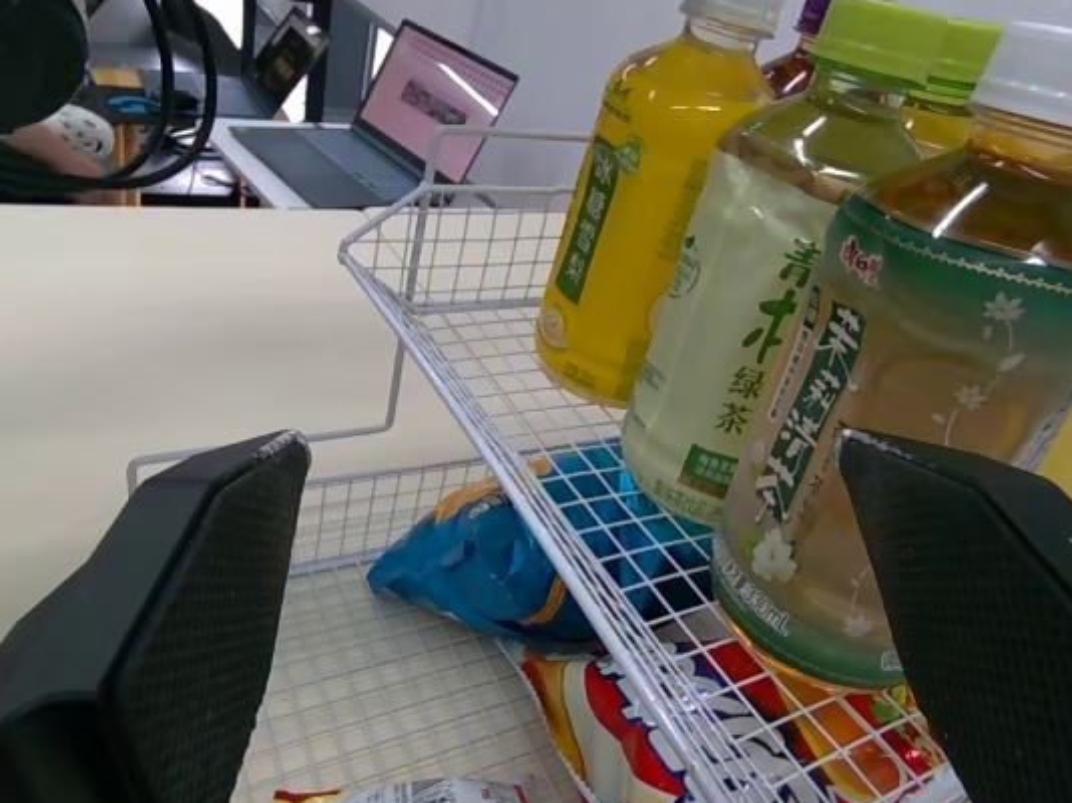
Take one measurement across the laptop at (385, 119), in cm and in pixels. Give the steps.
Physical size: about 34.2 cm
Opposite edges: (286, 180), (485, 59)
Apparent size = sqrt((485 - 286)^2 + (180 - 59)^2) = 233 px
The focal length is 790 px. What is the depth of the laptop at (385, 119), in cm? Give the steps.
Depth = focal length * physical size / apparent size = 790 * 34.2 / 233 = 116.0 cm
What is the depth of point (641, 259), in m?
0.257
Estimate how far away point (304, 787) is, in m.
0.287
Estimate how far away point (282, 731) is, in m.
0.306
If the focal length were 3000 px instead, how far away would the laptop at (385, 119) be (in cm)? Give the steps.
Depth = focal length * physical size / apparent size = 3000 * 34.2 / 233 = 440.3 cm
